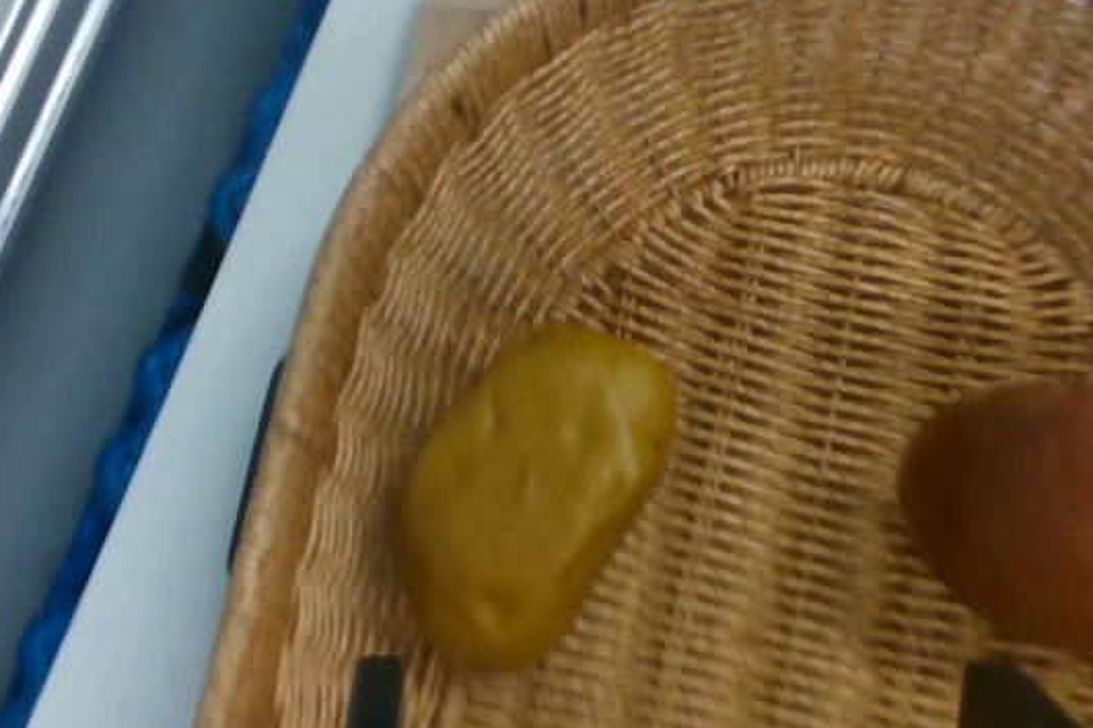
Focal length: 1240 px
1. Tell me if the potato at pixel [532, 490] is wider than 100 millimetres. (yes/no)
No
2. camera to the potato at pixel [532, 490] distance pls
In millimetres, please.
305
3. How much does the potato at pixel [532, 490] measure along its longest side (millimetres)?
92
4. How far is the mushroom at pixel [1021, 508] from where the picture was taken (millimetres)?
283
